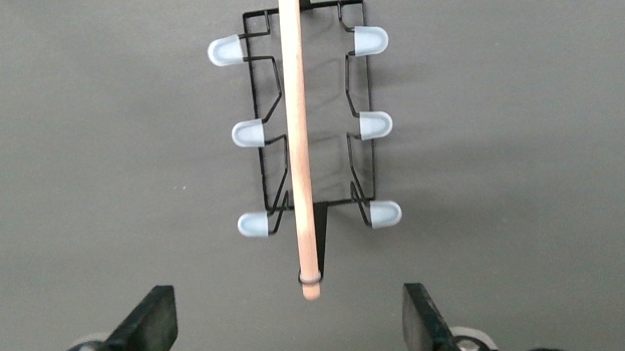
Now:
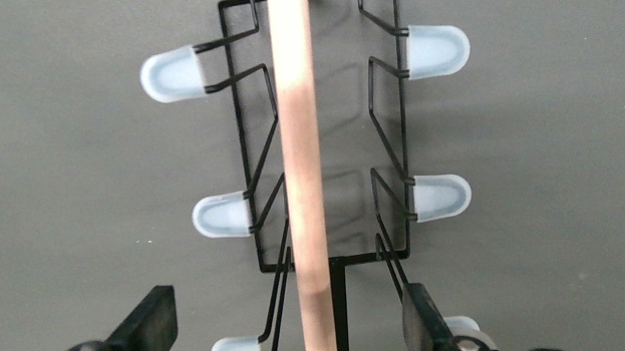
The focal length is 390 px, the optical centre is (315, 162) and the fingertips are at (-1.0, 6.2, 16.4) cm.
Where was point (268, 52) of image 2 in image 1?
[276, 49]
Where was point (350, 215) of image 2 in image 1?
[332, 169]
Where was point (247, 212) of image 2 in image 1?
[263, 132]
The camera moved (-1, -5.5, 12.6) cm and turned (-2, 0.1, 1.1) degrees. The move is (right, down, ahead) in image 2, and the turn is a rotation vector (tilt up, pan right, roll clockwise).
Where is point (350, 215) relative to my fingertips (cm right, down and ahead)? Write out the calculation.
In image 1: (332, 169)
Lens distortion: small
Corrected for the turn = (332, 169) rotated by (2, -0.1, -1.1) degrees = (331, 155)
Parallax in y = 155 - 215 = -60 px
Pixels from centre = 155 - 162 = -7 px
Depth = (focal length × move down - pixels from centre × move ahead) / parallax = (390 × (-5.5) - (-7) × 12.6) / (-60) = (-2145 - (-88.2)) / (-60) = -2056.8 / (-60) = 34.3 cm
Right of the camera = (x - centre x) × depth / focal length = (350 - 315) × 34.3 / 390 = 3.1 cm
Down from the camera = (y - centre y) × depth / focal length = (215 - 162) × 34.3 / 390 = 4.7 cm
From the fingertips = (right, down, depth) - fingertips = (3.1, 4.7, 34.3) - (-1.0, 6.2, 16.4) = (4.1, -1.5, 17.9) cm
Between the fingers? no
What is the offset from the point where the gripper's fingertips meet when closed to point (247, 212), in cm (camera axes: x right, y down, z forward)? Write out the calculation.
In image 1: (263, 132)
Lens distortion: small
Corrected for the turn = (263, 132) rotated by (2, -0.1, -1.1) degrees = (261, 119)
Parallax in y = 119 - 212 = -93 px
Pixels from centre = 119 - 162 = -43 px
Depth = (focal length × move down - pixels from centre × move ahead) / parallax = (390 × (-5.5) - (-43) × 12.6) / (-93) = (-2145 - (-541.8)) / (-93) = -1603.2 / (-93) = 17.2 cm
Right of the camera = (x - centre x) × depth / focal length = (247 - 315) × 17.2 / 390 = -3.0 cm
Down from the camera = (y - centre y) × depth / focal length = (212 - 162) × 17.2 / 390 = 2.2 cm
From the fingertips = (right, down, depth) - fingertips = (-3.0, 2.2, 17.2) - (-1.0, 6.2, 16.4) = (-2.0, -4.0, 0.8) cm
Between the fingers? no
